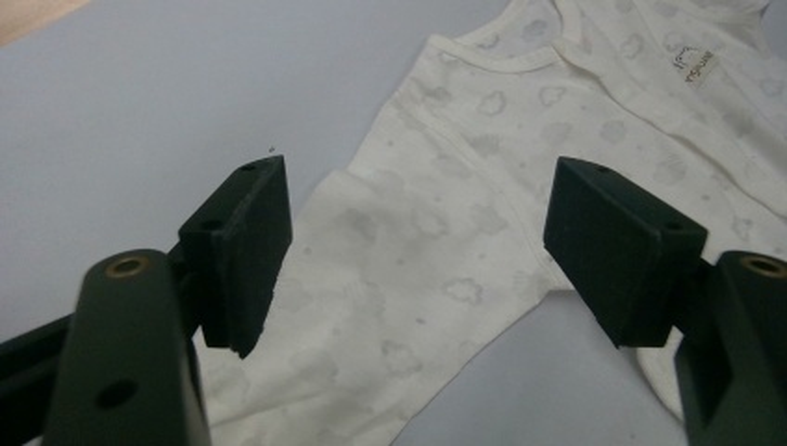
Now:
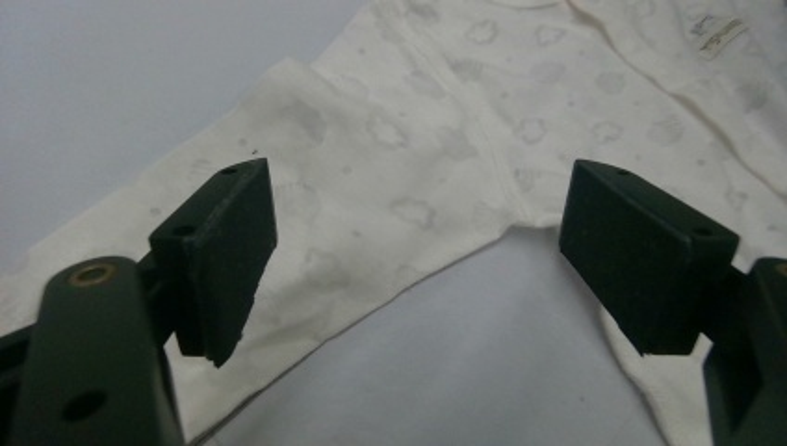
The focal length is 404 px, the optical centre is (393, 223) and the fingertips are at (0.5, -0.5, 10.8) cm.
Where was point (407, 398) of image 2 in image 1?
out of view
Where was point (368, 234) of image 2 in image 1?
[430, 319]
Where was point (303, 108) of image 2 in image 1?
[354, 214]
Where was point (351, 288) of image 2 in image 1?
[425, 370]
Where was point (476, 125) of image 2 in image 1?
[502, 198]
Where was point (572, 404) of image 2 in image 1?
[625, 441]
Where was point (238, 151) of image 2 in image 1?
[307, 259]
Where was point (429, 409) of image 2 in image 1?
out of view
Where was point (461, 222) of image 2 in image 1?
[504, 292]
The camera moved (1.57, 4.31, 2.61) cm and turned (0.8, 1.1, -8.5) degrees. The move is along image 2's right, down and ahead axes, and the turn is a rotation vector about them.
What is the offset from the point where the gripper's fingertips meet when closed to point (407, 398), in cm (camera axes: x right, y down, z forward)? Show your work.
Match in image 1: out of view, so can't triangulate
Estimated depth ≈ 13.5 cm
Right of the camera = (x - centre x) * depth / focal length = (407 - 393) * 13.5 / 404 = 0.5 cm
Down from the camera = (y - centre y) * depth / focal length = (398 - 223) * 13.5 / 404 = 5.8 cm
Offset = (right, down, depth) - fingertips = (0.5, 5.8, 13.5) - (0.5, -0.5, 10.8) = (0.0, 6.3, 2.7) cm
If I closed now, would that point be between the fingertips? no
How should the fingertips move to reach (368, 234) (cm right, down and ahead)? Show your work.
Match in image 1: (430, 319)
Lens distortion: small
Corrected for the turn = (430, 319) rotated by (-0.8, -1.1, 8.5) degrees = (407, 329)
Parallax in y = 329 - 234 = 95 px
Pixels from centre = 329 - 223 = 106 px
Depth = (focal length * move down - pixels from centre * move ahead) / parallax = (404 * 4.31 - 106 * 2.61) / 95 = (1741.24 - 276.66) / 95 = 1464.58 / 95 = 15.4 cm
Right of the camera = (x - centre x) * depth / focal length = (368 - 393) * 15.4 / 404 = -1.0 cm
Down from the camera = (y - centre y) * depth / focal length = (234 - 223) * 15.4 / 404 = 0.4 cm
Offset = (right, down, depth) - fingertips = (-1.0, 0.4, 15.4) - (0.5, -0.5, 10.8) = (-1.5, 0.9, 4.6) cm
If I closed now, would that point be between the fingertips? no
